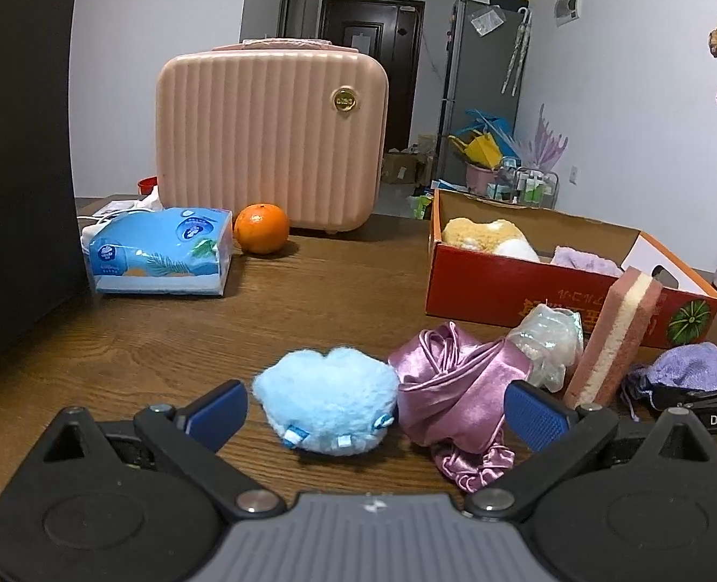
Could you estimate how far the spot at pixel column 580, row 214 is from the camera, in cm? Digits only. 162.4
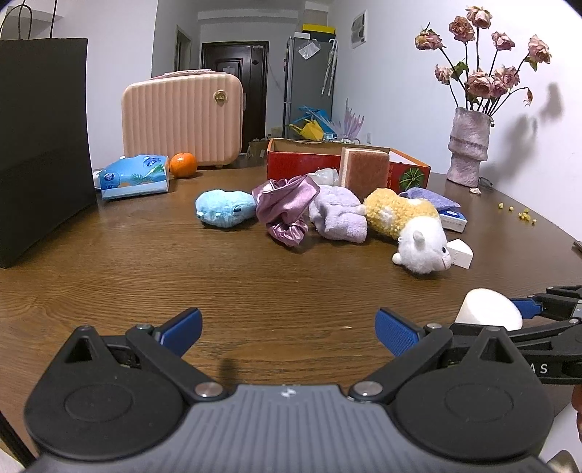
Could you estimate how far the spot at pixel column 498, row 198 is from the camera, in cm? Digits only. 63.4
